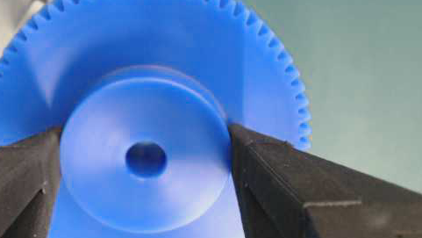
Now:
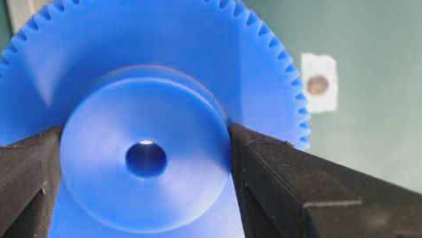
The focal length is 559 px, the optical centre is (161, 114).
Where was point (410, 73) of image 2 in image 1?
[311, 81]
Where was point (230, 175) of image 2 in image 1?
moved
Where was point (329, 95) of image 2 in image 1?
hidden
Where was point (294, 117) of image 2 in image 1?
moved
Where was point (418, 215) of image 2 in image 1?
on the gripper
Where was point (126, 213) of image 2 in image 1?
moved
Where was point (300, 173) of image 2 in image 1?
on the gripper
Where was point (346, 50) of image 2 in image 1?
hidden
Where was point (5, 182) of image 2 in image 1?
on the gripper
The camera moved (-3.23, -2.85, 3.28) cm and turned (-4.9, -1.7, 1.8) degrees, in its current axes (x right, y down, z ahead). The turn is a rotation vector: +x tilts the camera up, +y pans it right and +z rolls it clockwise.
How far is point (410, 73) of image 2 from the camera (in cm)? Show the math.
Same point in image 1: (311, 81)
Lens distortion: small
Corrected for the turn = (311, 81) rotated by (4.9, 1.7, -1.8) degrees = (329, 27)
Disparity in x = 329 - 410 = -81 px
Pixels from centre = 329 - 161 = 168 px
Depth = (focal length * move right - pixels from centre * move ahead) / disparity = (559 * (-3.23) - 168 * 3.28) / (-81) = (-1805.57 - 551.04) / (-81) = -2356.61 / (-81) = 29.1 cm
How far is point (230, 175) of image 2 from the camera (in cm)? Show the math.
Same point in image 1: it moved, so can't triangulate
Depth ≈ 16.3 cm
